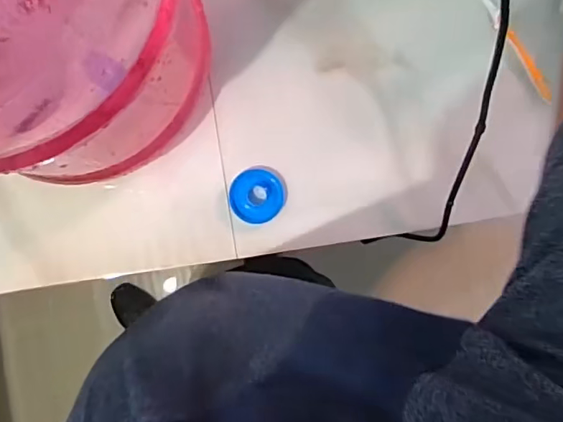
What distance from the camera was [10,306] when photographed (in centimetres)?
140.9

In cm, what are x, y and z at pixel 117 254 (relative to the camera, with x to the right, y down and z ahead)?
(-17.1, 4.5, 52.7)

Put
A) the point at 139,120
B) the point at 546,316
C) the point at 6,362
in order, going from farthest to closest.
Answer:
the point at 6,362 → the point at 139,120 → the point at 546,316

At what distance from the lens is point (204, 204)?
1.755ft

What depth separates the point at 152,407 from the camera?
356 mm

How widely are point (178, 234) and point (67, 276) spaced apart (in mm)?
124

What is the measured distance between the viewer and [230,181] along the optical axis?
53.2 cm

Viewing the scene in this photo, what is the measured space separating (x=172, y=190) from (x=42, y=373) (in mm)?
1184

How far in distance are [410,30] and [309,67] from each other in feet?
0.408

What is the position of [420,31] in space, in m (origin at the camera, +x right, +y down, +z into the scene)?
(0.150, -0.195, 0.560)

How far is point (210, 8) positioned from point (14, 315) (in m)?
1.227

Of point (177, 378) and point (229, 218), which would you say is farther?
point (229, 218)

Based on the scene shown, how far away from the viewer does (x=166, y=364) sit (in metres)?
0.398

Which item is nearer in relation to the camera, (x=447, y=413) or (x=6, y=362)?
(x=447, y=413)

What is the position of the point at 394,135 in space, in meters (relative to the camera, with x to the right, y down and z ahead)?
(0.117, -0.079, 0.538)

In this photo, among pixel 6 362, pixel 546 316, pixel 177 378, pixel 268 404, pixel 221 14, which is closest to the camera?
pixel 546 316

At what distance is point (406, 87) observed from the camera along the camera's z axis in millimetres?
541

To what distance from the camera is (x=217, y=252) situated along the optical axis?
53.3 cm

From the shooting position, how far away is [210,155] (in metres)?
0.532

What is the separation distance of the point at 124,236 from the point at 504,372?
405 mm

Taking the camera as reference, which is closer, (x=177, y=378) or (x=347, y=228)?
(x=177, y=378)

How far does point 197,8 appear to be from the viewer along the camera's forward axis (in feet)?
1.548

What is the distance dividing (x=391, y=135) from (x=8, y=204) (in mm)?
403
